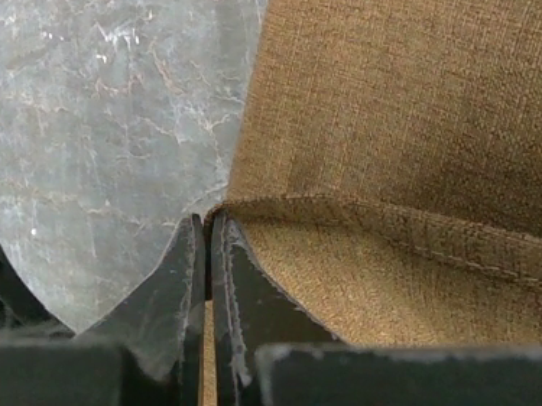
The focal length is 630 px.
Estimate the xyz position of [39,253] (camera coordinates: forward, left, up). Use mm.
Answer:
(399, 151, -33)

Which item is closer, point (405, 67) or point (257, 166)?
point (405, 67)

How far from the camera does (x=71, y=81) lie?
13.08 inches

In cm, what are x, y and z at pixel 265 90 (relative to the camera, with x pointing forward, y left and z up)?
(20.8, 0.2, 3.8)

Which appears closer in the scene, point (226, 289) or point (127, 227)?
point (226, 289)

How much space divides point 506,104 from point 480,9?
0.024 m

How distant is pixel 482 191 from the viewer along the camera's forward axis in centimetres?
16.2

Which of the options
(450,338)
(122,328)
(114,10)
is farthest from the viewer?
(114,10)

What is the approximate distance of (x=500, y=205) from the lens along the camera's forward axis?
159mm

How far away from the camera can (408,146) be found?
0.175 m

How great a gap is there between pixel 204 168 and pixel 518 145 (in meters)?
0.138

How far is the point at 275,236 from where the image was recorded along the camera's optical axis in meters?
0.165

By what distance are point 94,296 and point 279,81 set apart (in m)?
0.203

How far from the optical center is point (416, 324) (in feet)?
0.525

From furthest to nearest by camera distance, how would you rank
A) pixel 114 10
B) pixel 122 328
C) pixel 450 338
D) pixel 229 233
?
1. pixel 114 10
2. pixel 450 338
3. pixel 229 233
4. pixel 122 328

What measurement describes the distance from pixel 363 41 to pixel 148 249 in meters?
0.165

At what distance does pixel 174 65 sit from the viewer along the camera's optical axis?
10.36 inches

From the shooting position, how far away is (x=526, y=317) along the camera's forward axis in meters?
0.141

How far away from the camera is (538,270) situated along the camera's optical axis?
5.34 inches

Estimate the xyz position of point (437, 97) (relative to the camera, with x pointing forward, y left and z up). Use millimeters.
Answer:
(166, -43, 28)

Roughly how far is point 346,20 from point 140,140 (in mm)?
139

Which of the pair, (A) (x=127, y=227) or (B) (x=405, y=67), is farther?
(A) (x=127, y=227)

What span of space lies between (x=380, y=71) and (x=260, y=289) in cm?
9.9
